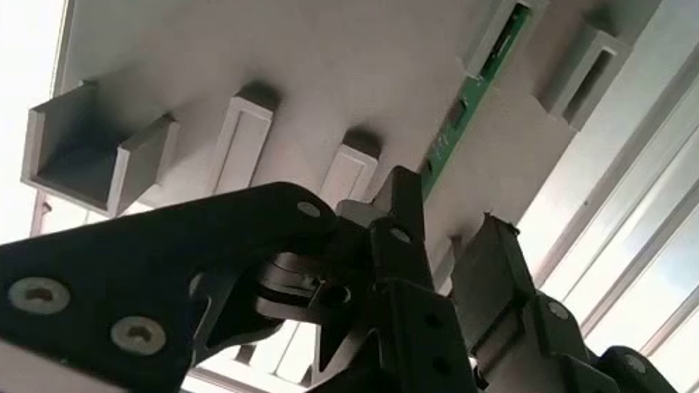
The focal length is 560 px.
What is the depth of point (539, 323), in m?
0.116
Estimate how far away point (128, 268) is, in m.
0.080
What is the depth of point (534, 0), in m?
0.193
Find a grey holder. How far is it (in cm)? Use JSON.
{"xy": [76, 159], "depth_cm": 23.3}
